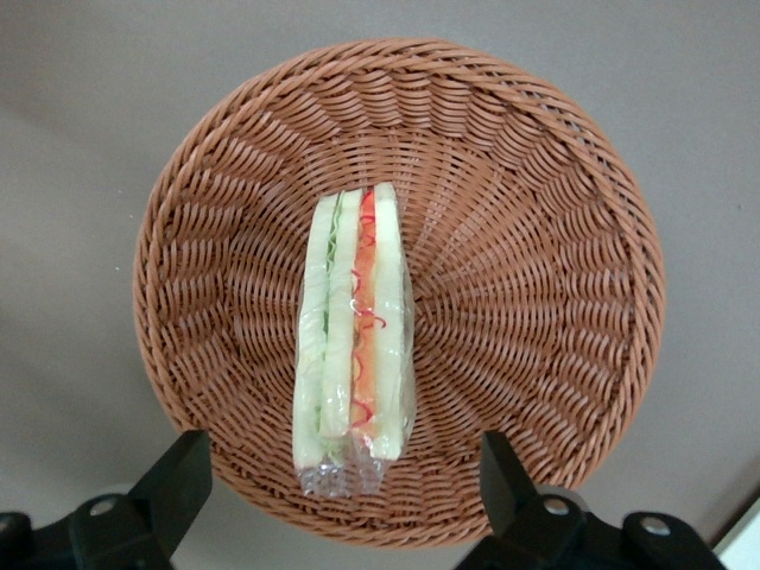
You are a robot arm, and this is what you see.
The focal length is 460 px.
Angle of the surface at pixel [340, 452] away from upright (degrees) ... 73
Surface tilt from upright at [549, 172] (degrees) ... 25
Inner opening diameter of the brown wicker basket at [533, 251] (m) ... 0.27
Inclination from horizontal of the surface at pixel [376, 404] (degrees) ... 41
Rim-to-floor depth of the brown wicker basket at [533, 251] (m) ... 0.05
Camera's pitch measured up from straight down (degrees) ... 14
